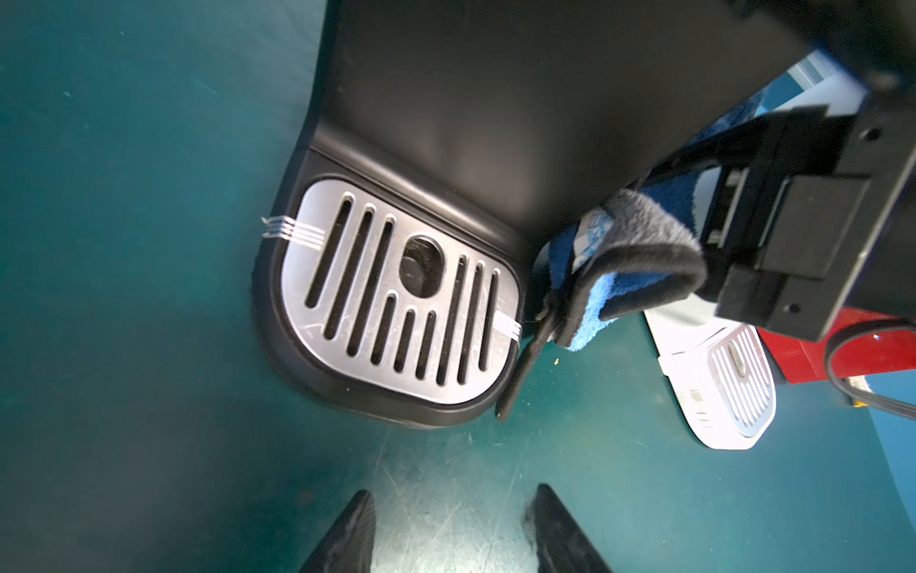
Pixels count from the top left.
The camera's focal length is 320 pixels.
Left or right of the gripper: the drip tray near (396,302)?
left
To point directly at the drip tray near (396,302), which way does the arm need to shift in the wrist camera view, upward or downward?
up
If I'm looking through this camera, how far away is the drip tray near (396,302)? (in inches)
5.1 inches
